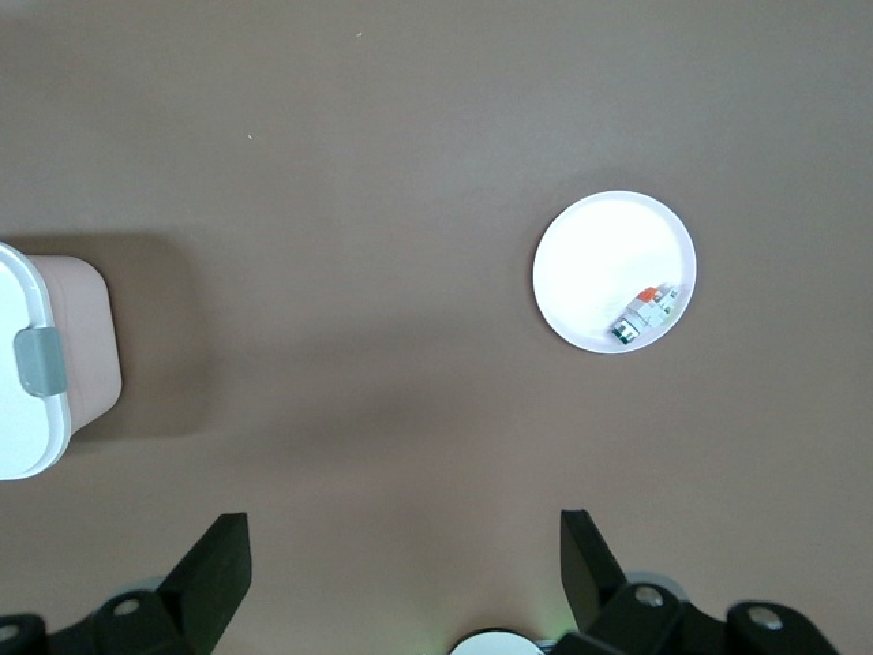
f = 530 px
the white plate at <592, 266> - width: 7.4 inches
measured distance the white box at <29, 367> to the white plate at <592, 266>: 23.0 inches
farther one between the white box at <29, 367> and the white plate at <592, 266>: the white plate
